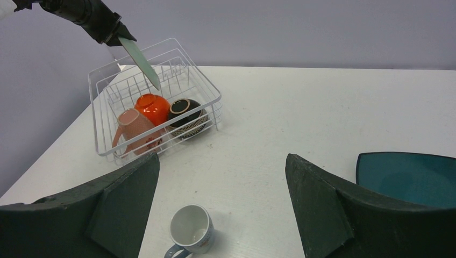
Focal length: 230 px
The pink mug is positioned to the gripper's left.
